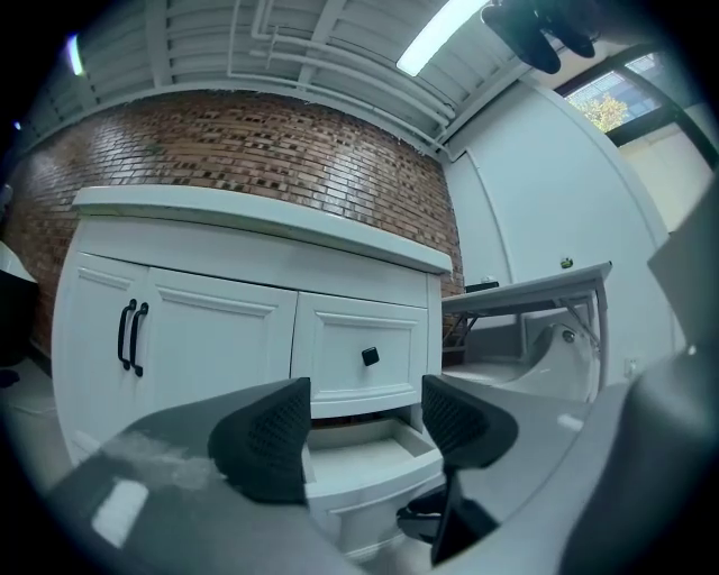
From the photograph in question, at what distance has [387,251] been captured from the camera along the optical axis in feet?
1.080

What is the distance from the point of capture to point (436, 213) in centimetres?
118.0

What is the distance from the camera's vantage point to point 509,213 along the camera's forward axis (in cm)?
88.1

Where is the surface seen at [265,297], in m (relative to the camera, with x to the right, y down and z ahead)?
(-0.158, 0.013, 0.257)

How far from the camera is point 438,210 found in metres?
1.202

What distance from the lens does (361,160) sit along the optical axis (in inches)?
40.26

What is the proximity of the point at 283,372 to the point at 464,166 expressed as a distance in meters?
1.894

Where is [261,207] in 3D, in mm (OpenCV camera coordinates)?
(-168, -138, 243)

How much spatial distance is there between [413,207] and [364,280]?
101.4 centimetres

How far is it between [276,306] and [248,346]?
8.0 cm

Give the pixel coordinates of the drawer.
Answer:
(365, 462)

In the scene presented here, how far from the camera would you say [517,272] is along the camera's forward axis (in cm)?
82.5

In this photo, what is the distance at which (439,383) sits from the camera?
74mm

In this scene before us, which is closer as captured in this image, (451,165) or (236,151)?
(236,151)

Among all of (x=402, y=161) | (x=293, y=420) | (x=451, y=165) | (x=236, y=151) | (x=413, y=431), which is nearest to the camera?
(x=293, y=420)

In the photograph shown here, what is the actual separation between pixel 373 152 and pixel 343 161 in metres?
0.321

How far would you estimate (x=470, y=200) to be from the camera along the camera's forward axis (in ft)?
3.798

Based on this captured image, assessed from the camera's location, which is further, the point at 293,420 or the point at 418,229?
the point at 418,229
